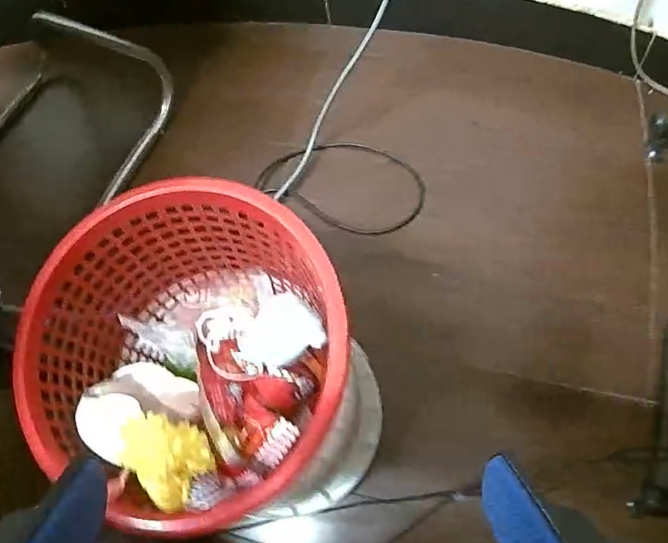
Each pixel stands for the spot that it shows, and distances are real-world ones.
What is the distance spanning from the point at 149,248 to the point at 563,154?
2.212 feet

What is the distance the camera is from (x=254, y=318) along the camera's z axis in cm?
32.2

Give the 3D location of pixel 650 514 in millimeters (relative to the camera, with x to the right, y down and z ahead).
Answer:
(403, 288, 495)

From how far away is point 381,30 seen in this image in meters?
0.895

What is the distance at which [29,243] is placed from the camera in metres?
0.814

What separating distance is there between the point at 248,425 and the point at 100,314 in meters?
0.155

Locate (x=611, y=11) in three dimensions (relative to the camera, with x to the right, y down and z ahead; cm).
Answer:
(47.4, -44.9, 69.3)

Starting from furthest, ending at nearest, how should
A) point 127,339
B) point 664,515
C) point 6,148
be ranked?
point 6,148 > point 664,515 > point 127,339

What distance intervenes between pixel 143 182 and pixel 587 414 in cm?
77.6

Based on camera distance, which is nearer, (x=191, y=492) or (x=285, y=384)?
(x=191, y=492)

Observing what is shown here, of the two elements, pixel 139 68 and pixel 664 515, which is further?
pixel 139 68

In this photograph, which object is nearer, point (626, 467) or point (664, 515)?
point (664, 515)

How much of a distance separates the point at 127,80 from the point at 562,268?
34.33 inches

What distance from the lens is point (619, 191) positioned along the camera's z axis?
72.3 centimetres

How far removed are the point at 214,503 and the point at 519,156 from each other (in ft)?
2.306

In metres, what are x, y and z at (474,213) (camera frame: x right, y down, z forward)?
(0.207, -0.087, 0.733)

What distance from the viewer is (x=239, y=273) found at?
376 millimetres

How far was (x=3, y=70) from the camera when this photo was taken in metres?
1.036

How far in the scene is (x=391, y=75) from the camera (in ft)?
2.783

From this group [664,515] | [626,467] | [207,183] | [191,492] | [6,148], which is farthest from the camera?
[6,148]

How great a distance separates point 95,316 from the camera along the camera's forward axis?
33.4 cm

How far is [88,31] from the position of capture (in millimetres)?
634

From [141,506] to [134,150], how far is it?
2.310 feet
